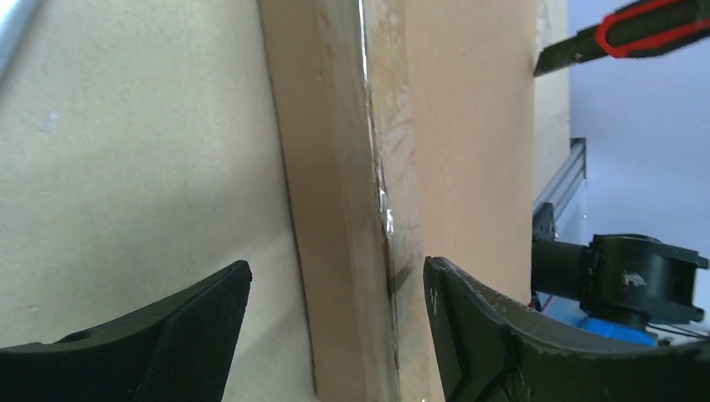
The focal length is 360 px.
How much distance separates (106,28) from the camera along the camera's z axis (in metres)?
0.122

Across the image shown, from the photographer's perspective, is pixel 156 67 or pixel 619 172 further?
pixel 619 172

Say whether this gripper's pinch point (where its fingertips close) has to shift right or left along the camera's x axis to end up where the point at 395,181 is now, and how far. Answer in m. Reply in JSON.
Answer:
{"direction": "right", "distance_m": 0.022}

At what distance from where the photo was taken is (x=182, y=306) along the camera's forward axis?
0.092 m

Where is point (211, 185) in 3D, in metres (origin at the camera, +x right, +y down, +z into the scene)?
(-0.064, -0.008, 0.155)

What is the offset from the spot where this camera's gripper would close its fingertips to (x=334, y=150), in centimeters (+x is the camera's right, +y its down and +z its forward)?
(-0.3, -4.7, 0.1)

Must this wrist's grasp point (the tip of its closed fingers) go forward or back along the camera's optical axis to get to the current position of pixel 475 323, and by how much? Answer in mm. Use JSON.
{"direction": "back", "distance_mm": 53}

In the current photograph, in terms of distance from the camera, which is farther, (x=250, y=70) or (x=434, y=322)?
(x=250, y=70)

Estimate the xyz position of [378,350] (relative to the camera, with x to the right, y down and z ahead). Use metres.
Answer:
(0.008, 0.065, 0.159)

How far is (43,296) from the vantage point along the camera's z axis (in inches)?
4.62

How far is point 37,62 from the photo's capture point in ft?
0.363

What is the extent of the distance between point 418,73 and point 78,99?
0.429 feet

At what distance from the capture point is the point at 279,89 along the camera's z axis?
0.166 m

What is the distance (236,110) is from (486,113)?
0.148 metres

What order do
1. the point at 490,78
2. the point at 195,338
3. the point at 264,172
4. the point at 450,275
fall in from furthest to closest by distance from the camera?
the point at 490,78
the point at 264,172
the point at 450,275
the point at 195,338

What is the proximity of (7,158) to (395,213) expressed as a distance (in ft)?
0.423

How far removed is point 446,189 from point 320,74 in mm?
90

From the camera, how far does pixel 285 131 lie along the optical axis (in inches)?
6.69

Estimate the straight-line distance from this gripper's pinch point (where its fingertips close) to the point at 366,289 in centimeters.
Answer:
1.8

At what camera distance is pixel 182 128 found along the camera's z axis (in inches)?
5.66

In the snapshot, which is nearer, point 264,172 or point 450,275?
point 450,275

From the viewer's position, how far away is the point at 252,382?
0.181 metres

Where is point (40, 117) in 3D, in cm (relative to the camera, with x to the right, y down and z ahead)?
(-10.1, -2.7, 11.2)

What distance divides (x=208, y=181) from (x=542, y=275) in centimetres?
36.6

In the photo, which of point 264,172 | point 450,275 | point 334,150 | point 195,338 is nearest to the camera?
point 195,338

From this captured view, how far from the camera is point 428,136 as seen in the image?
0.173 meters

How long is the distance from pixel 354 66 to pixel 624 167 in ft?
2.054
